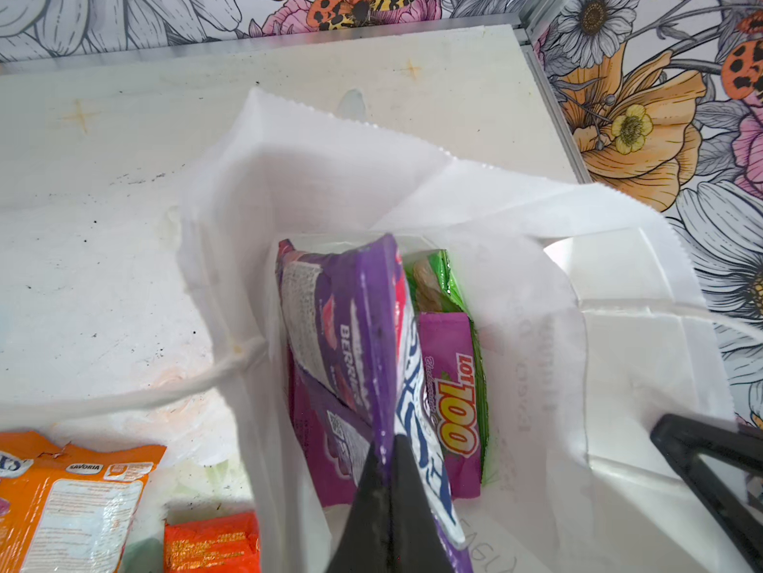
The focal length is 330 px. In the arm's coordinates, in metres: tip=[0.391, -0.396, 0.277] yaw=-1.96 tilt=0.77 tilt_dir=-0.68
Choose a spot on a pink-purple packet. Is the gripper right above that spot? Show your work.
Pink-purple packet: at (452, 409)
Spot straight below the gripper: (318, 391)
Error right in the image ≈ 0.088 m
Error up in the image ≈ -0.005 m
Image right, in the arm's axes = (cos(yaw), sin(yaw)) = (cos(-1.96), sin(-1.96)) = (-0.379, -0.925)
Image up, in the arm's axes = (-sin(yaw), cos(yaw)) = (0.925, -0.379)
Move = error right · image right + error up · image up = 0.088 · (-0.379, -0.925) + (-0.005) · (0.925, -0.379) = (-0.038, -0.080) m
New position = tip + move = (0.391, -0.396) + (-0.038, -0.080) = (0.353, -0.476) m
Distance to move = √((-0.038)² + (-0.080)²) = 0.089 m
Lined up (within 0.02 m)? 0.089 ≥ 0.02, so no
